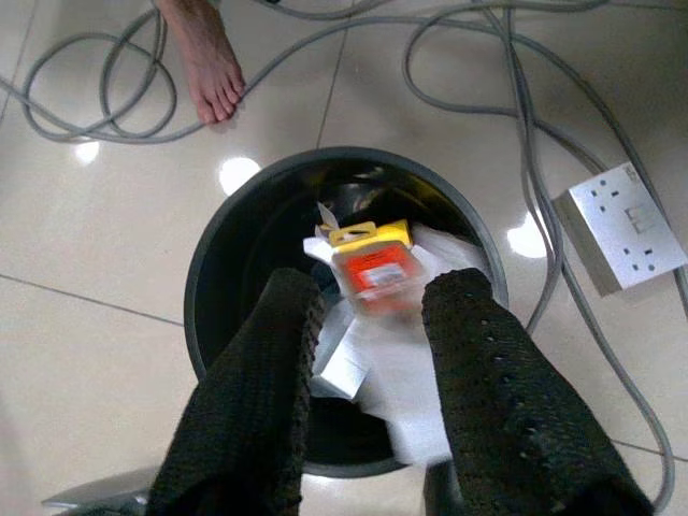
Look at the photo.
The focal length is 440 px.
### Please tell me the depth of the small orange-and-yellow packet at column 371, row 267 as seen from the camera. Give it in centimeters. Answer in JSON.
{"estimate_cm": 35.0}

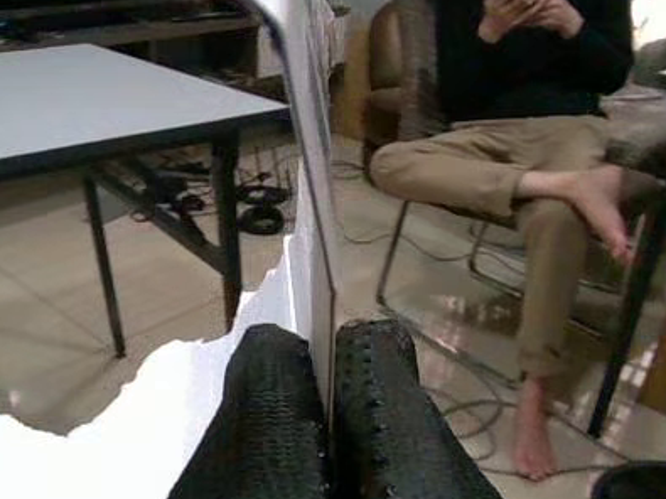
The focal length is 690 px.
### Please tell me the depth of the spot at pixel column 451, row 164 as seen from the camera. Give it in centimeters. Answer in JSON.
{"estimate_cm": 129.7}

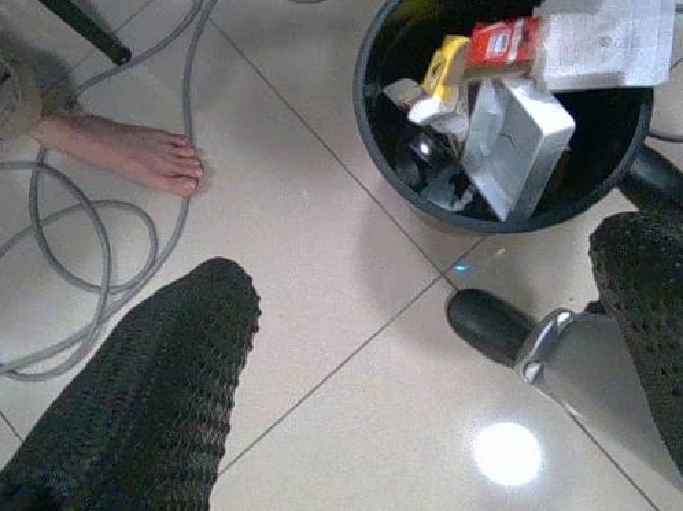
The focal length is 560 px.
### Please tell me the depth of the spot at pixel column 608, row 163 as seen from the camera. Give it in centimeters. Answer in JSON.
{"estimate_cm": 46.0}

